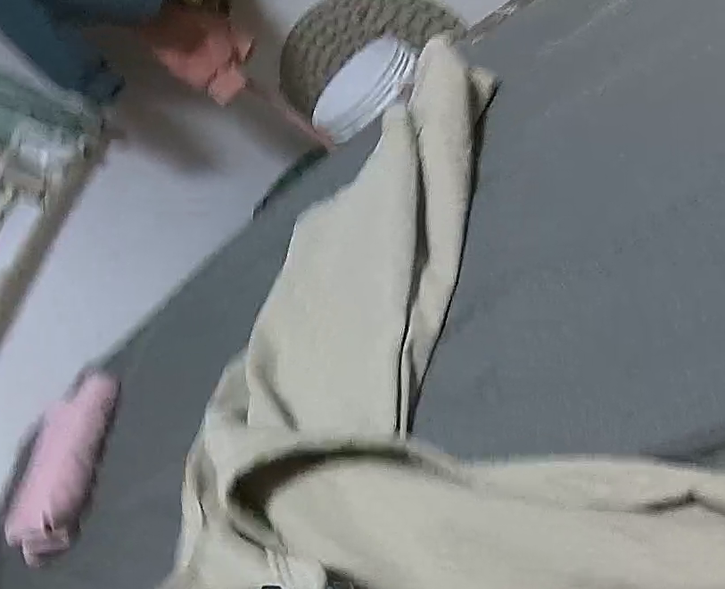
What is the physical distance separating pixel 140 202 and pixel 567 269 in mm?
1282

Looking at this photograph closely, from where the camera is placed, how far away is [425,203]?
305mm

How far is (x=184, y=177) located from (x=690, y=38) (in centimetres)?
137.5

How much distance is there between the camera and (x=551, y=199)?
0.258m

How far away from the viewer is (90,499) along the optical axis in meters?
0.532

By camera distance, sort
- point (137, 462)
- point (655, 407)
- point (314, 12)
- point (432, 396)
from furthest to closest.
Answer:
point (314, 12) → point (137, 462) → point (432, 396) → point (655, 407)

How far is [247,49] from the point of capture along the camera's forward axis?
1.356m

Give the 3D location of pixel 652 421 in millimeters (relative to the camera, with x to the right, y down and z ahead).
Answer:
(82, 32, 172)

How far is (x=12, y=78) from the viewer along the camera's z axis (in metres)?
1.244

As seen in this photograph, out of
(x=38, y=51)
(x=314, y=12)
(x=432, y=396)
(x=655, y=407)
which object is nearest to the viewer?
(x=655, y=407)

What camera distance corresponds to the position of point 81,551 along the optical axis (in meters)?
0.485

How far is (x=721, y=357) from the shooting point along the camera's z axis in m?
0.165

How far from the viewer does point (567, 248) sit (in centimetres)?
23.7

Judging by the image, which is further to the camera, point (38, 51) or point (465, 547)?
point (38, 51)

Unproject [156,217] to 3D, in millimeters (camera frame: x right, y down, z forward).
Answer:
(-438, -179, 1390)

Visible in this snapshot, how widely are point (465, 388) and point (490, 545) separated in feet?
0.311

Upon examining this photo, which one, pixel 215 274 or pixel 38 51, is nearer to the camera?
pixel 215 274

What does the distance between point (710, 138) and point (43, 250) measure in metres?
1.196

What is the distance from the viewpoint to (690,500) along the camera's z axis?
0.132m

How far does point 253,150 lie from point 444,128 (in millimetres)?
1450

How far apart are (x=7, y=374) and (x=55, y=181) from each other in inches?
17.37

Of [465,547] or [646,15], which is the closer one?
[465,547]

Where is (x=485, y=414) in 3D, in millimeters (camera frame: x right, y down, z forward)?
(43, 40, 224)
